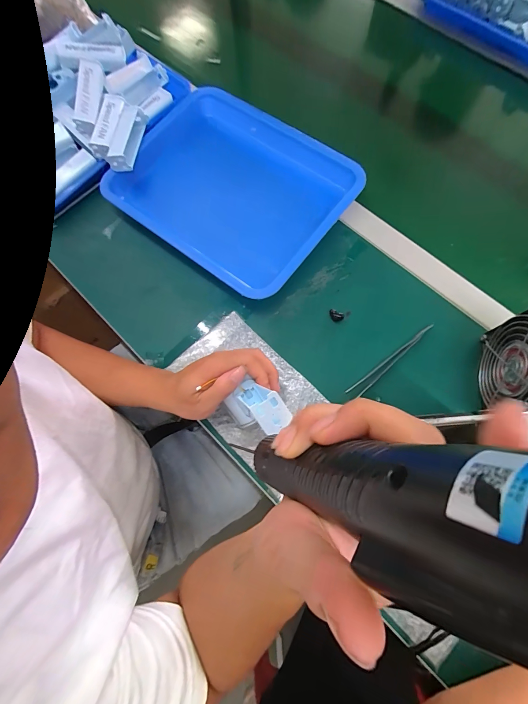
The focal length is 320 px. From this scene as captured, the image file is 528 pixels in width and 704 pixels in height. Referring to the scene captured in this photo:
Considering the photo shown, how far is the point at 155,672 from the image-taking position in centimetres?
22.6

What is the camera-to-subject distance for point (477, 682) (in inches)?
11.94

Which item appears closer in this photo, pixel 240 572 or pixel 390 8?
pixel 240 572

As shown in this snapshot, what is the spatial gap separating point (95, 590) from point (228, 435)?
7.50 inches

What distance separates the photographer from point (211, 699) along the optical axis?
0.865 ft

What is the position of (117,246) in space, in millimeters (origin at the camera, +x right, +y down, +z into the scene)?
(-248, -179, 540)

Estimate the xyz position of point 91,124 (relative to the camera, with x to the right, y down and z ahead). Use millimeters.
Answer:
(-267, -351, 493)

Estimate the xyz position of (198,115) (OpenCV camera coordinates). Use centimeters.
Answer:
(-11.5, -41.3, 55.8)

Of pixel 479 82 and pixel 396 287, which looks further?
pixel 479 82

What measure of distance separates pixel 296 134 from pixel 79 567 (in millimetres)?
588

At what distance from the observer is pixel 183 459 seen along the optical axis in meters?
0.542

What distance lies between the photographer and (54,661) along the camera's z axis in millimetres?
179

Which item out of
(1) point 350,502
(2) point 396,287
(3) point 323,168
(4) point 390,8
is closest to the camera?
(1) point 350,502

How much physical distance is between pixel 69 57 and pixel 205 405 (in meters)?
0.621

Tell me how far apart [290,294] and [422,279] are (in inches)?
7.35

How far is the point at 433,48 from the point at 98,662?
1.069m

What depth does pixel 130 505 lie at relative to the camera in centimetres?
37.5

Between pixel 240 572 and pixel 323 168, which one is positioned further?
pixel 323 168

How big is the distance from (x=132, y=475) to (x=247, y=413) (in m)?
0.168

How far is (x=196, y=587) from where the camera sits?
0.893 ft

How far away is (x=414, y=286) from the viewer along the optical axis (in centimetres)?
44.8

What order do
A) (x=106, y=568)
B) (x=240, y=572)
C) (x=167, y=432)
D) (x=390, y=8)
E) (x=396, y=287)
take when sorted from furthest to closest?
(x=390, y=8) → (x=167, y=432) → (x=396, y=287) → (x=106, y=568) → (x=240, y=572)

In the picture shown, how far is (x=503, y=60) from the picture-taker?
0.577m
